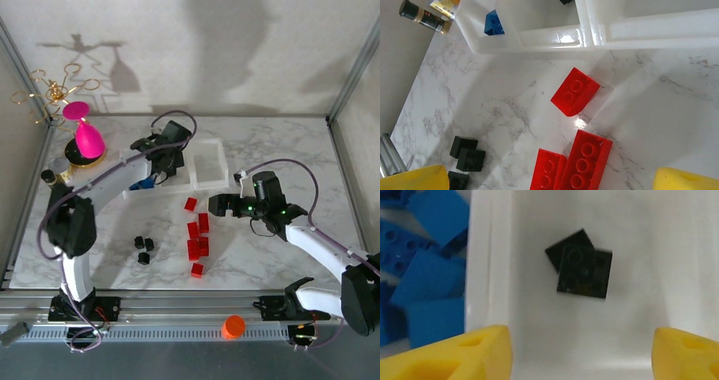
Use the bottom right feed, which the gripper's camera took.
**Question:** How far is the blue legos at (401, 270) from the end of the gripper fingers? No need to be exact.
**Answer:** ~0.17 m

